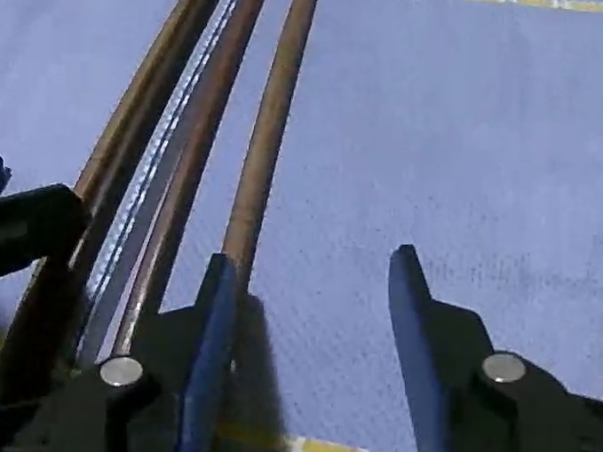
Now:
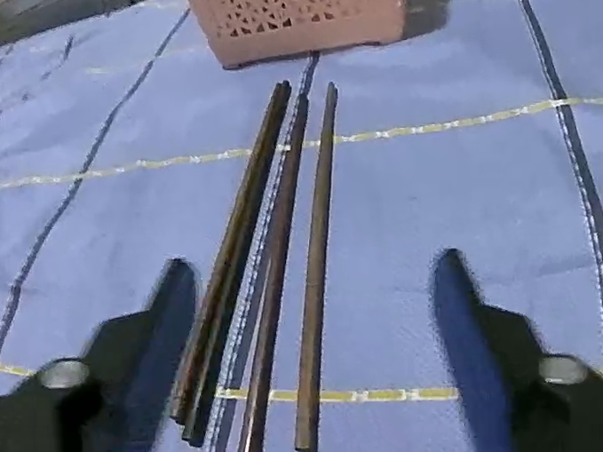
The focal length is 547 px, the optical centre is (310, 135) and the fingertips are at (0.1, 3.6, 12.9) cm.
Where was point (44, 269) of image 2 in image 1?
out of view
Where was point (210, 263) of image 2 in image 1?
[90, 138]
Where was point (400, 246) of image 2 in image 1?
[406, 186]
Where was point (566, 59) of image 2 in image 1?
out of view
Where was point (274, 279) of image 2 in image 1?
[181, 188]
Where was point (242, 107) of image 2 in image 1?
out of view
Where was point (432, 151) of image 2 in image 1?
[474, 32]
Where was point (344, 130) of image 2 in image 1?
out of view
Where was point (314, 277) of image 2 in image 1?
[248, 202]
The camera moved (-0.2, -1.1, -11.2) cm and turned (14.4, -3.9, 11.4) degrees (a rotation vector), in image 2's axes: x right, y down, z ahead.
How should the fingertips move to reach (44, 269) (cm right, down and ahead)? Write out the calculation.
Same point in image 1: out of view, so can't triangulate
Estimated depth ≈ 30.1 cm
Right of the camera ≈ -16.4 cm
Down from the camera ≈ 8.2 cm
Offset = (right, down, depth) − fingertips = (-16.4, 8.2, 30.1) − (0.1, 3.6, 12.9) = (-16.5, 4.6, 17.2) cm
Between the fingers? no
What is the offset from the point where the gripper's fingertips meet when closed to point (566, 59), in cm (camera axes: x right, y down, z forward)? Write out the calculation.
Same point in image 1: out of view, so can't triangulate
Estimated depth ≈ 30.7 cm
Right of the camera ≈ 15.7 cm
Down from the camera ≈ -4.7 cm
Offset = (right, down, depth) − fingertips = (15.7, -4.7, 30.7) − (0.1, 3.6, 12.9) = (15.6, -8.3, 17.8) cm
Between the fingers? no
